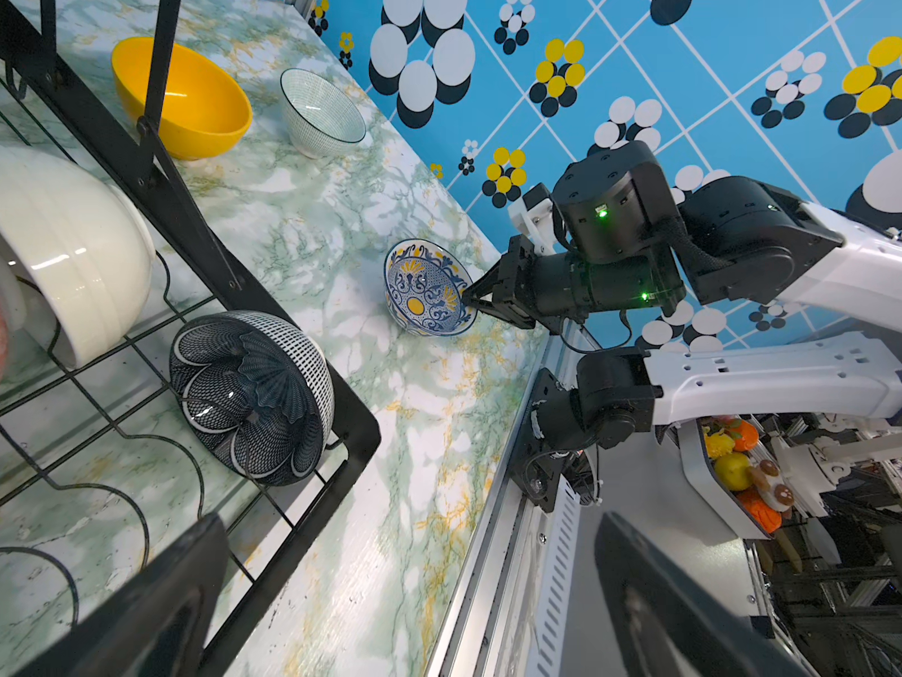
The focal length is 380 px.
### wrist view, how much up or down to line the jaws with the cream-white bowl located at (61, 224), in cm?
up: 4.6

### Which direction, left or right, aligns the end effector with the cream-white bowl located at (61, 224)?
left

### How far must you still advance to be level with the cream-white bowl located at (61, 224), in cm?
11.0

